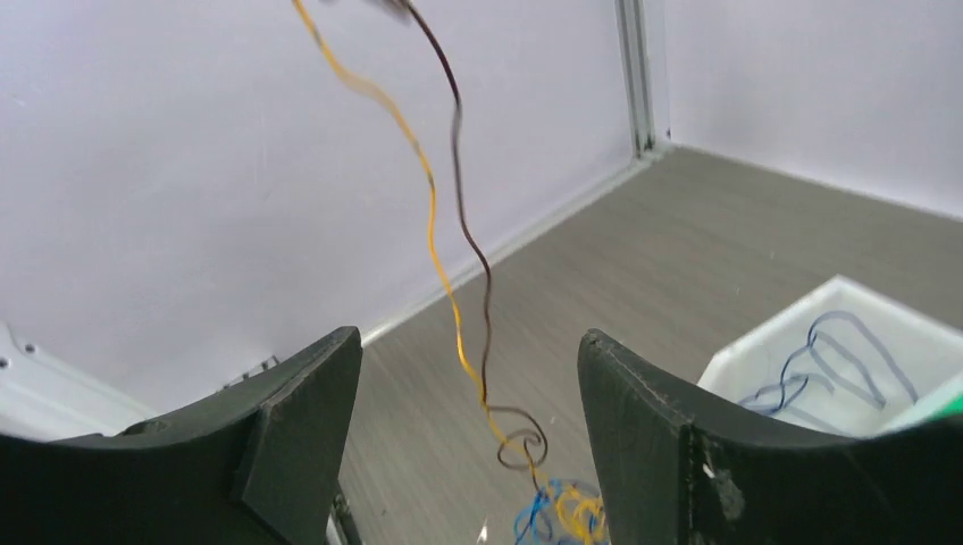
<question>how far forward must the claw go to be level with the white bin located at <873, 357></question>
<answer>Close to 12.9 cm.</answer>
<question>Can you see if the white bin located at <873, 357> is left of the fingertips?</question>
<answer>no</answer>
